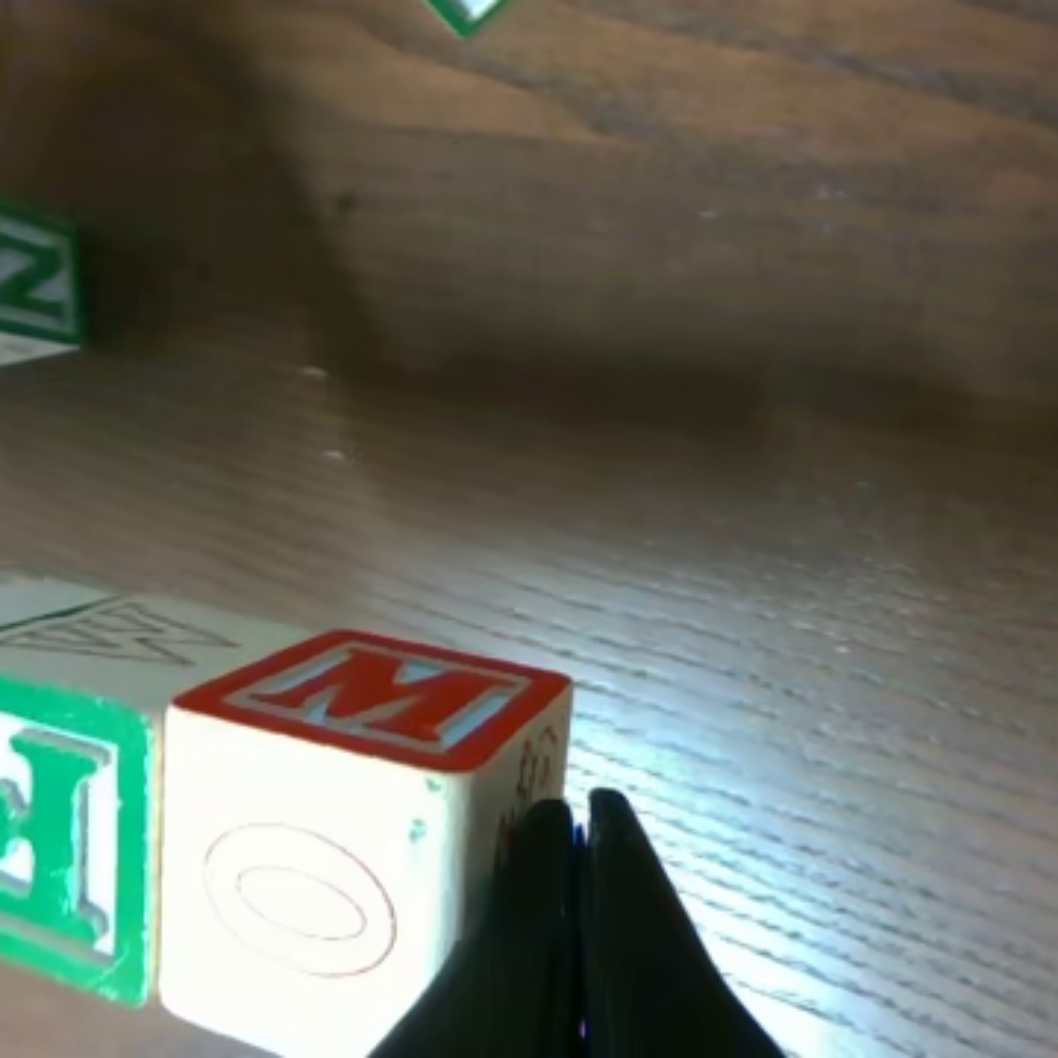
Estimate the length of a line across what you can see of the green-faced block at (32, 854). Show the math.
Actual size ≈ 2.9 cm
Opposite edges: (29, 965), (38, 680)
Apparent size = sqrt((38 - 29)^2 + (965 - 680)^2) = 285 px
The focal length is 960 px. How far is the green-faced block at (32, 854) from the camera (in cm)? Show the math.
Distance from the camera = focal length * actual size / apparent size = 960 * 2.9 / 285 = 9.8 cm
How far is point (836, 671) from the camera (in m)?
0.16
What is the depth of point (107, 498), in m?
0.22
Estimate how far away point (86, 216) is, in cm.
21.8
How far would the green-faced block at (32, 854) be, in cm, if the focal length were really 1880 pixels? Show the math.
Distance from the camera = focal length * actual size / apparent size = 1880 * 2.9 / 285 = 19.1 cm
